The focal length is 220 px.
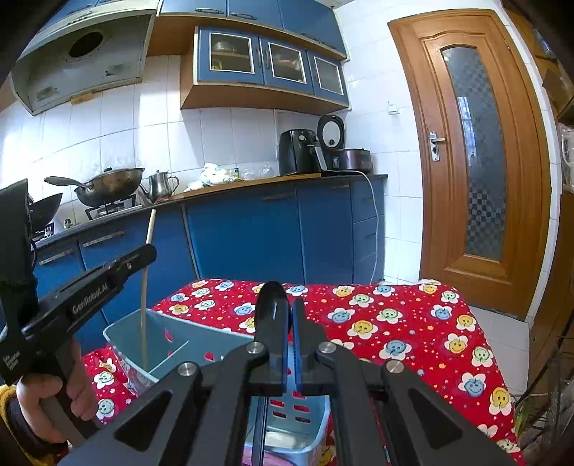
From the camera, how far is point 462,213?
3.097 ft

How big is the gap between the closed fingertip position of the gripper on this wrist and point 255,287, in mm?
311

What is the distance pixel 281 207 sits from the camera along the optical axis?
34.12 inches

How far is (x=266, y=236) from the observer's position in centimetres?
84.9

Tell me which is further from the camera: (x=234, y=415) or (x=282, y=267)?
(x=282, y=267)

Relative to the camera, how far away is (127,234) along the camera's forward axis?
0.536 metres

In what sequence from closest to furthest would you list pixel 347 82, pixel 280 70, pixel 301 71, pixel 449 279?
pixel 280 70
pixel 301 71
pixel 449 279
pixel 347 82

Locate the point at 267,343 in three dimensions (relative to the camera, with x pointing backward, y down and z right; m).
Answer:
(-0.082, 0.038, -0.008)

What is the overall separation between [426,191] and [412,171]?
0.156 metres

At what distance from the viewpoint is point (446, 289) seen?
31.5 centimetres

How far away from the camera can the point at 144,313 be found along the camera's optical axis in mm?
173

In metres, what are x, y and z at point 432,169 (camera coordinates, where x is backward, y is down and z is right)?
(-1.016, -0.465, 0.841)

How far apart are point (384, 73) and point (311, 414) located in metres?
1.677

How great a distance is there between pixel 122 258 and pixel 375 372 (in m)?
0.187

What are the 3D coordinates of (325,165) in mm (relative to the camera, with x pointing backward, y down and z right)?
(-1093, -441, 198)

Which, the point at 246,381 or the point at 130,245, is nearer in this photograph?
the point at 246,381

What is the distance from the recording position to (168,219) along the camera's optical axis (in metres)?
0.612

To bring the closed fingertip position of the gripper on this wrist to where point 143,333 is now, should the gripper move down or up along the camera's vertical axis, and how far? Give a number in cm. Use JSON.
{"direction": "down", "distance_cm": 4.4}

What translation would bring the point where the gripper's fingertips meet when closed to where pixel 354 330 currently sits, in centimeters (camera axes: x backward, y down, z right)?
(-14.1, 7.2, 8.8)

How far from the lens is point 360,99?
122.4cm

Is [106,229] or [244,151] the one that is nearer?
[106,229]

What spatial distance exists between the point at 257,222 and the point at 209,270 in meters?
0.249

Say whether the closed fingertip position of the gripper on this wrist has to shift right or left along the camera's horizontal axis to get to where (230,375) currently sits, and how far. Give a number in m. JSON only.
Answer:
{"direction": "left", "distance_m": 0.019}

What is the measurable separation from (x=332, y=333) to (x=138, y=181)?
2.859ft

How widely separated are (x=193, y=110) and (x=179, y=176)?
0.403 m

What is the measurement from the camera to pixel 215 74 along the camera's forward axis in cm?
73.9

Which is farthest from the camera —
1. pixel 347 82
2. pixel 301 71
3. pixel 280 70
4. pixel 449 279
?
pixel 347 82
